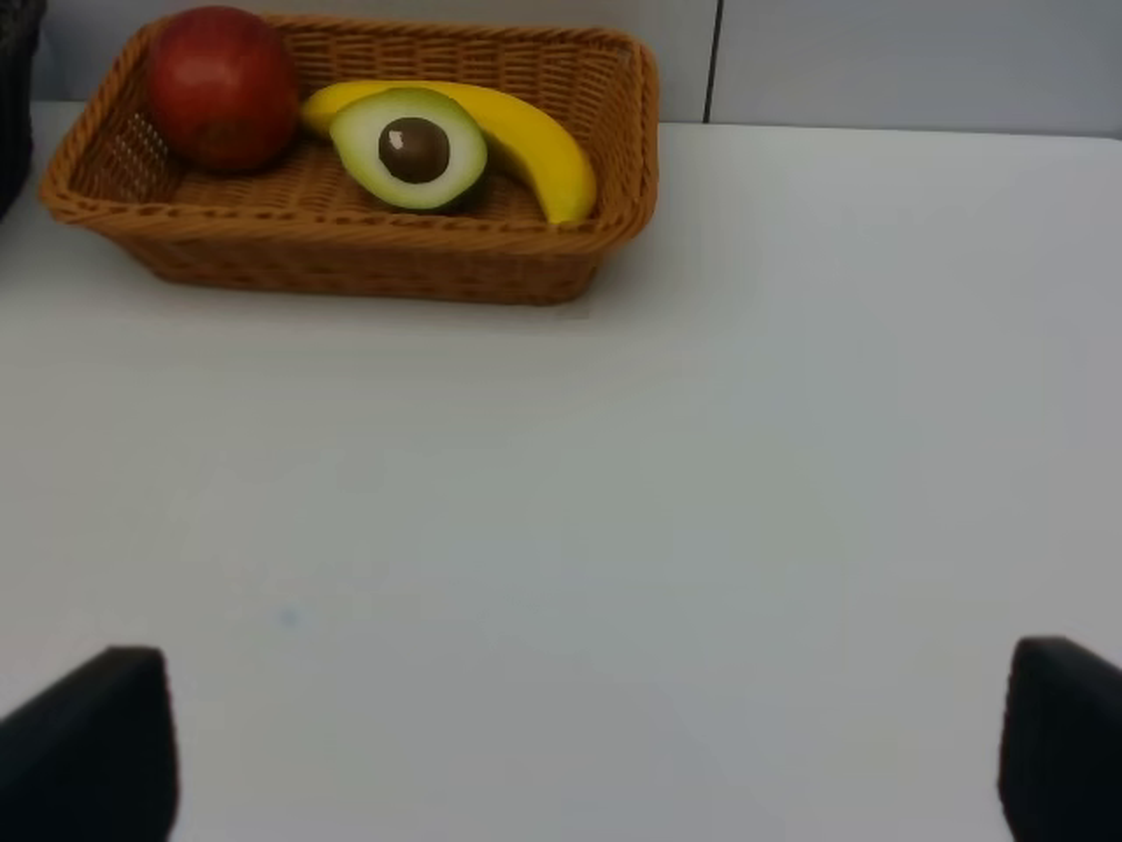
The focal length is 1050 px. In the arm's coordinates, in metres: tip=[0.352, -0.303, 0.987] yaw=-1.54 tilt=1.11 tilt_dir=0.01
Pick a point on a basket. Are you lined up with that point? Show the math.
Basket: pixel (293, 227)
Spot straight below the gripper: below the image
Offset right in the image ~ -0.118 m
Offset up in the image ~ 0.335 m
Image right, in the arm's axes = (cos(yaw), sin(yaw)) = (cos(-1.54), sin(-1.54)) = (0.031, -1.000)
Image up, in the arm's axes = (-sin(yaw), cos(yaw)) = (1.000, 0.031)
Move = offset right * image right + offset up * image up = -0.118 * (0.031, -1.000) + 0.335 * (1.000, 0.031) = (0.331, 0.128) m
New position = tip + move = (0.352, -0.303) + (0.331, 0.128) = (0.683, -0.175) m
Length of the move = sqrt(0.331**2 + 0.128**2) = 0.355 m
Lined up (within 0.02 m)? 0.355 >= 0.02, so no
